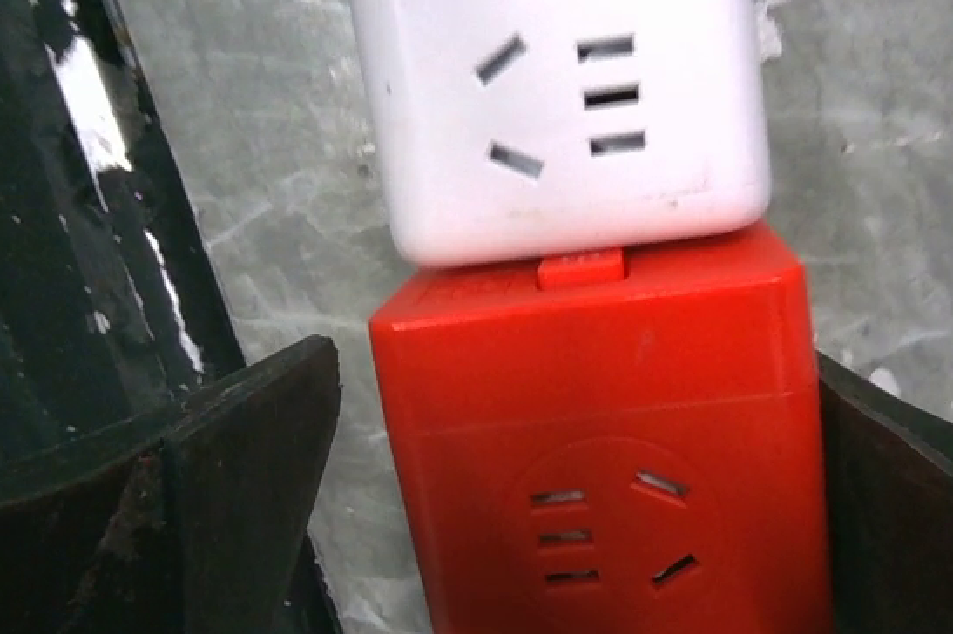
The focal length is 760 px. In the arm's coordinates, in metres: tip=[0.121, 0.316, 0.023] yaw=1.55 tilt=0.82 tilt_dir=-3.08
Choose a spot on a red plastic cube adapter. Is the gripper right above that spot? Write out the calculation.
Red plastic cube adapter: pixel (594, 457)
Where the gripper would land: (552, 356)
Offset right in the image ~ 0.012 m
Offset up in the image ~ -0.005 m
Image right, in the arm's axes = (cos(yaw), sin(yaw)) = (cos(1.55), sin(1.55)) = (0.021, 1.000)
Image up, in the arm's axes = (-sin(yaw), cos(yaw)) = (-1.000, 0.021)
Move = offset right * image right + offset up * image up = 0.012 * (0.021, 1.000) + (-0.005) * (-1.000, 0.021) = (0.005, 0.012) m
Target = tip + move = (0.121, 0.316) + (0.005, 0.012) = (0.126, 0.328) m
Distance to move = sqrt(0.005**2 + 0.012**2) = 0.013 m
Lined up (within 0.02 m)? 0.013 < 0.02, so yes
